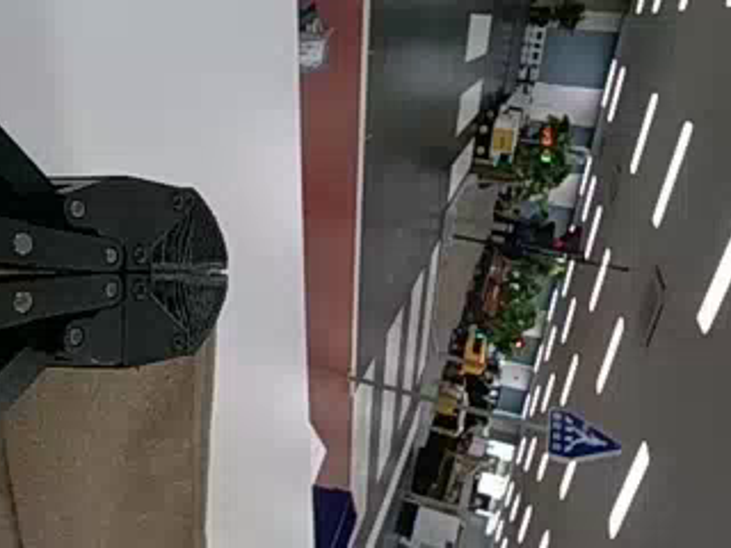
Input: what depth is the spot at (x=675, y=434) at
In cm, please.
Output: approx. 413.2 centimeters
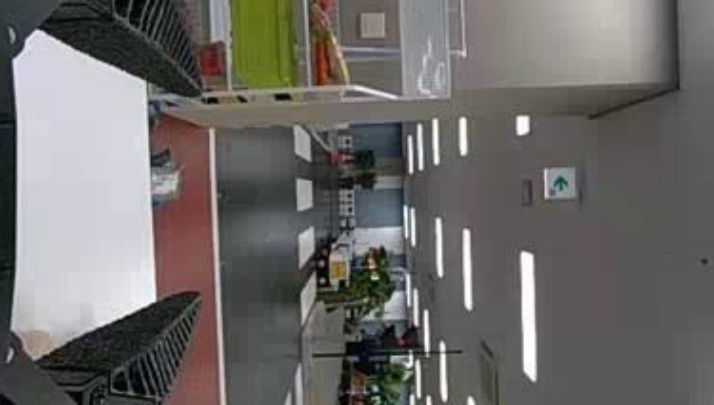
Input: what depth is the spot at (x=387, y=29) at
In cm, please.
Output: approx. 206.7 centimeters
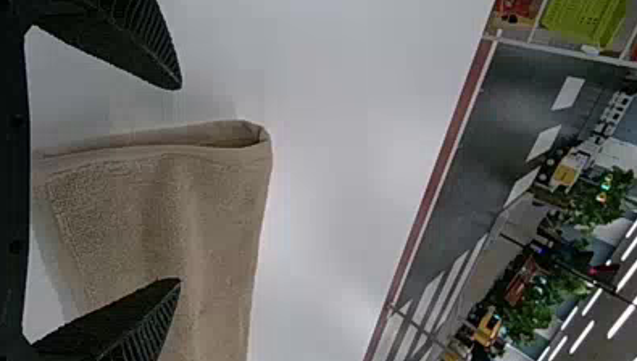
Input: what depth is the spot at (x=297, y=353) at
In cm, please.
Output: approx. 60.3 centimeters
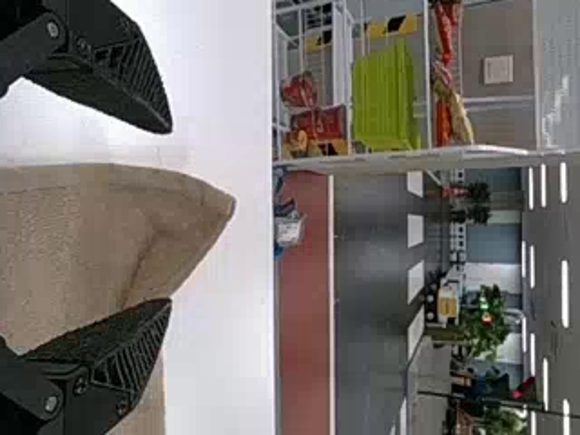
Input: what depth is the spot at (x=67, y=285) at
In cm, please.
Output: approx. 27.5 centimeters
